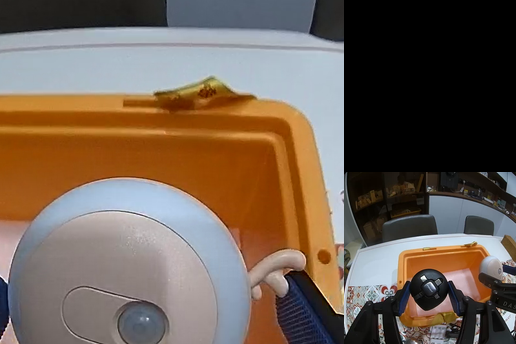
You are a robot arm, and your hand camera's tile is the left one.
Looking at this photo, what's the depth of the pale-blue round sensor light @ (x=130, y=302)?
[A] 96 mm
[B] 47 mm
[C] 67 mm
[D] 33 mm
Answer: A
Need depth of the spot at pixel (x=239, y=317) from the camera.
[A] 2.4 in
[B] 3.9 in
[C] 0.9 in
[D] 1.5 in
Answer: B
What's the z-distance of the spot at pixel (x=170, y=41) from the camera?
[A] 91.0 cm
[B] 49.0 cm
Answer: B
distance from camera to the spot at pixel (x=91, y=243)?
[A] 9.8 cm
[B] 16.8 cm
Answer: A
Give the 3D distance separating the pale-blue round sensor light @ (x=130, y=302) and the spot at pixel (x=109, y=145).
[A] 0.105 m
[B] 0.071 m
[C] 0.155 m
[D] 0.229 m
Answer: C
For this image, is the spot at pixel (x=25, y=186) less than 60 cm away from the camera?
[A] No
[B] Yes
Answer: B
